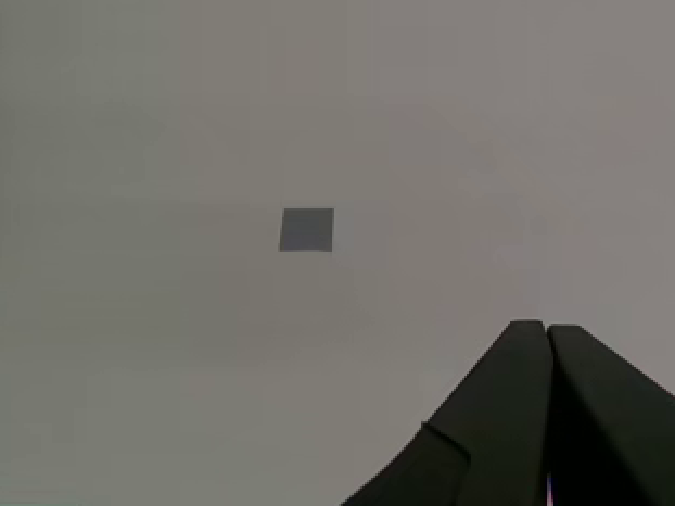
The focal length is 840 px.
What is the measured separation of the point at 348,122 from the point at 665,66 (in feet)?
0.594

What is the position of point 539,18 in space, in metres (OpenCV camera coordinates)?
(0.118, -0.138, 0.475)

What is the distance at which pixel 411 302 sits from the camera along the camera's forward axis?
40.1 centimetres

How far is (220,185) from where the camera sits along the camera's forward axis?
445mm

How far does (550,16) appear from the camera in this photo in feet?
1.557

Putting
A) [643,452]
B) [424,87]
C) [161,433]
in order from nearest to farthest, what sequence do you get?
[643,452], [161,433], [424,87]

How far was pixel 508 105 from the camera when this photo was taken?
448mm

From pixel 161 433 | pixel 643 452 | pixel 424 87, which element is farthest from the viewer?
pixel 424 87

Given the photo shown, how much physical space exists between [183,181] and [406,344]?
5.79 inches

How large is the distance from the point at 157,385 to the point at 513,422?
0.338 meters

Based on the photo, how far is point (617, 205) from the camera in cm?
41.1

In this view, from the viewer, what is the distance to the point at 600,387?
0.082 metres

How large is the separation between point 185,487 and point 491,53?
276 millimetres

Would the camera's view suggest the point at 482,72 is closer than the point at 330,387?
No

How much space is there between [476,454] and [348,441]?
1.016ft

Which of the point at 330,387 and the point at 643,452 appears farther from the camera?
the point at 330,387

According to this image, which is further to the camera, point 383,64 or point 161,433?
point 383,64

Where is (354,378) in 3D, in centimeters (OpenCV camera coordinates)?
(0.9, 5.6, 38.6)

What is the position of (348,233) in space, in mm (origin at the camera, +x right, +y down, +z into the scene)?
(6, -10, 423)

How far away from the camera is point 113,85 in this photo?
0.484 meters

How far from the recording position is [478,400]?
80mm

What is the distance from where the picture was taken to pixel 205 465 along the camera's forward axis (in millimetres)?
375

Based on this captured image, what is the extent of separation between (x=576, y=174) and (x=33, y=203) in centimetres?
27.7
